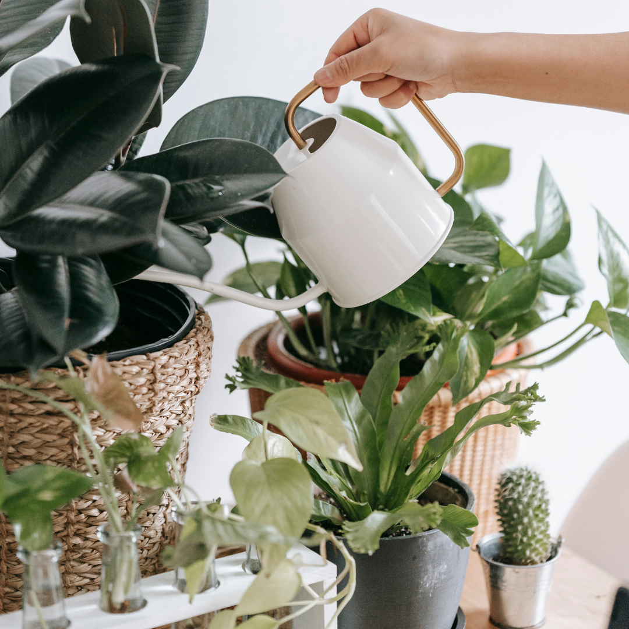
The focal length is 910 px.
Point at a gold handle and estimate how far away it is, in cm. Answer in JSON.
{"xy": [414, 101], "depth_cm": 88.7}
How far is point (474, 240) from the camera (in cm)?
99.7
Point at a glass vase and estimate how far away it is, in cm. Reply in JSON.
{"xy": [120, 571], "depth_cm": 71.0}
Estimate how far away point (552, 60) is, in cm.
95.6
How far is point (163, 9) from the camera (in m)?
0.831
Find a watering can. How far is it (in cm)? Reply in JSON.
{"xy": [348, 209], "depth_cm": 79.3}
